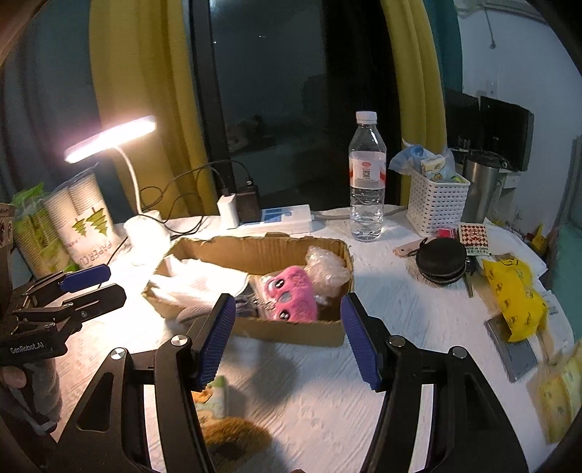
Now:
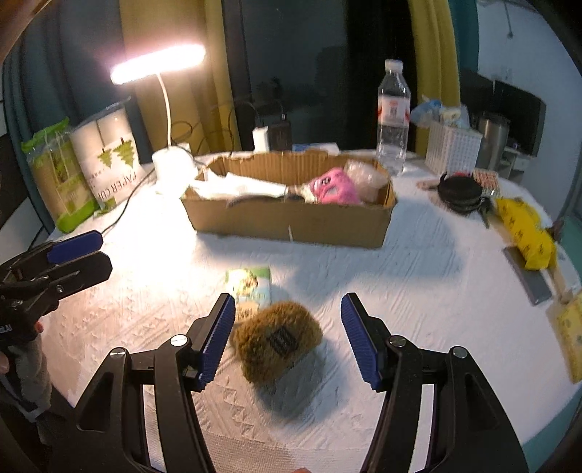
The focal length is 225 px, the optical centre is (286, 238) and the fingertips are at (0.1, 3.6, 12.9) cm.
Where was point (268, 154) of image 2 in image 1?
[228, 237]
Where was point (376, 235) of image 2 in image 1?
[334, 339]
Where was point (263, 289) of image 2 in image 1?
[218, 398]
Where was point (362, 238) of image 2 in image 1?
[319, 340]
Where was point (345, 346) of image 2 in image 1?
[294, 448]
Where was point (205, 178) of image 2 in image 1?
[168, 267]
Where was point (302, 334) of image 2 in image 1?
[247, 445]
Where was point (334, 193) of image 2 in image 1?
[287, 300]
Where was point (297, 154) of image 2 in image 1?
[257, 237]
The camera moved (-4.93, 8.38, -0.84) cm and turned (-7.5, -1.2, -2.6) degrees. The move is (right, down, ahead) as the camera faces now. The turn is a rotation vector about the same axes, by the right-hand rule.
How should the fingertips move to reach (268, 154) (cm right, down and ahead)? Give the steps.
Same point in image 1: (228, 237)
Lens distortion: too large to triangulate
Depth by eye ≈ 33.0 cm
Right of the camera ≈ -2.9 cm
Down from the camera ≈ -12.9 cm
From the fingertips = (right, down, depth) - fingertips = (-2.9, -12.9, 33.0) - (0.1, 3.6, 12.9) = (-3.0, -16.5, 20.1) cm
Between the fingers? no
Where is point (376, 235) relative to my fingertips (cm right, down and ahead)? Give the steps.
Same point in image 1: (334, 339)
Lens distortion: too large to triangulate
Depth by eye ≈ 23.7 cm
Right of the camera ≈ 10.0 cm
Down from the camera ≈ -0.3 cm
From the fingertips = (right, down, depth) - fingertips = (10.0, -0.3, 23.7) - (0.1, 3.6, 12.9) = (9.9, -3.9, 10.8) cm
Between the fingers? no
